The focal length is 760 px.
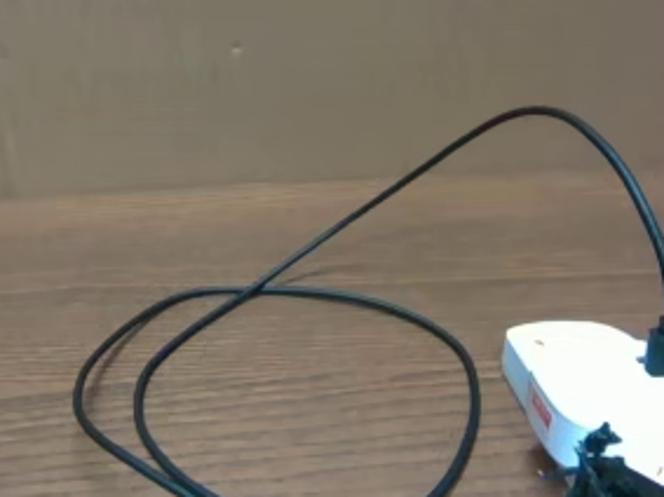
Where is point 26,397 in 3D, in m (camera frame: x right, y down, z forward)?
(-0.160, 0.079, 0.385)

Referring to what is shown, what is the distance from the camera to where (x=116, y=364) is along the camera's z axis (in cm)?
41.5

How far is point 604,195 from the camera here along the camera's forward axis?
2.020 feet

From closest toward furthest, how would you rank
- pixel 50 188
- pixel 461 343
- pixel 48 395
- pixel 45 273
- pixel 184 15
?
pixel 48 395 < pixel 461 343 < pixel 45 273 < pixel 184 15 < pixel 50 188

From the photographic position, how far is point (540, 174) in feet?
2.126

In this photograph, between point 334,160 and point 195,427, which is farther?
point 334,160

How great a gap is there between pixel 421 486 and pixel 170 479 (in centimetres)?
10.9

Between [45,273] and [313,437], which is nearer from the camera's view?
[313,437]

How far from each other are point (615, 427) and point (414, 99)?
0.368 m

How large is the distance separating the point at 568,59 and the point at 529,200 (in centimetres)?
11.9

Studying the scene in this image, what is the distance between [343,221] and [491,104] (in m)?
0.173

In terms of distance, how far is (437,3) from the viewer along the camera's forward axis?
59.2 centimetres

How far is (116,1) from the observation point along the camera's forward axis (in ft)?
1.815

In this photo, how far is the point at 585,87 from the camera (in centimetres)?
64.2

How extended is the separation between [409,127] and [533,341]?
0.279 meters

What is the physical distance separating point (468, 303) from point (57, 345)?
245 millimetres

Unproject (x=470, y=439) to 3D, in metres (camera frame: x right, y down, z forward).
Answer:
(0.062, 0.088, 0.371)

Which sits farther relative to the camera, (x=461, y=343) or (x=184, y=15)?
(x=184, y=15)

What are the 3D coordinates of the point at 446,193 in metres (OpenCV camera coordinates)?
(0.087, -0.043, 0.615)

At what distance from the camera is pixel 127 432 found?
0.367 m

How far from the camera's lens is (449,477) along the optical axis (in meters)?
0.348

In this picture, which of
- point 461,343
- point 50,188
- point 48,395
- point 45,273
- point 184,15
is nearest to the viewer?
point 48,395

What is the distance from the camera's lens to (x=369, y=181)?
640 mm
